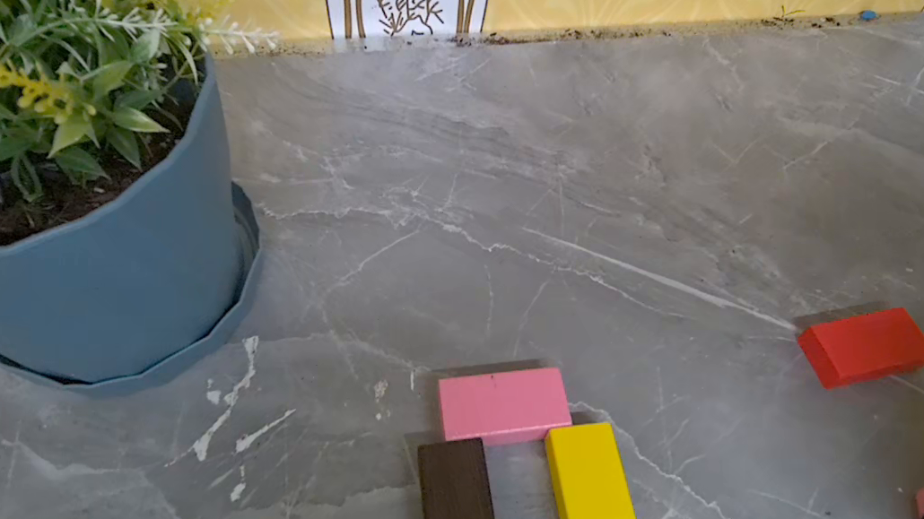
1. I want to know how far the yellow block at 596,509 is from the top pink block at 505,408. Use a full sentence.
The top pink block at 505,408 lies at a distance from the yellow block at 596,509 of about 5.6 cm.
2. Let me know the length of the top pink block at 505,408. Use a full sentence.
The longest visible dimension of the top pink block at 505,408 is 5.9 cm.
